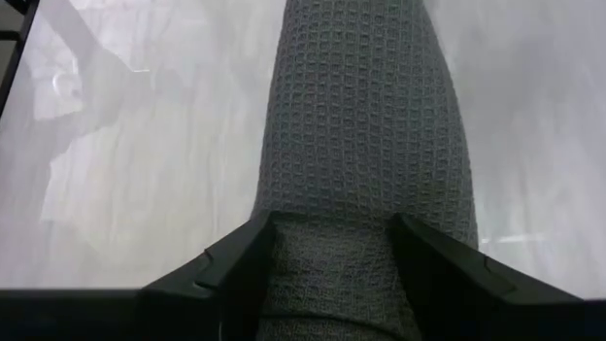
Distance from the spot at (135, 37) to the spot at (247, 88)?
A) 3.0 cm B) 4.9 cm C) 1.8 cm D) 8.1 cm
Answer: D) 8.1 cm
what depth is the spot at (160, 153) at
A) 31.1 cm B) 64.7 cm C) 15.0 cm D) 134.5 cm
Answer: C) 15.0 cm
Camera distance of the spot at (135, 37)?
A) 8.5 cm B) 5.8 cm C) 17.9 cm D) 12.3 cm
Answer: C) 17.9 cm
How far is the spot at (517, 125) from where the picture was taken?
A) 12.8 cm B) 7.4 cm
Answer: A) 12.8 cm
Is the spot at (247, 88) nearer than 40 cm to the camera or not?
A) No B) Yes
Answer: B) Yes
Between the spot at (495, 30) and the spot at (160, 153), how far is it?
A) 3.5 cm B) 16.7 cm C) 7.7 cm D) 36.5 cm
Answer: B) 16.7 cm
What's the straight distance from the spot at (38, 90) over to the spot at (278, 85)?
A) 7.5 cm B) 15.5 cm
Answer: B) 15.5 cm
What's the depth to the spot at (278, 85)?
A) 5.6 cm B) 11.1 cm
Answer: B) 11.1 cm
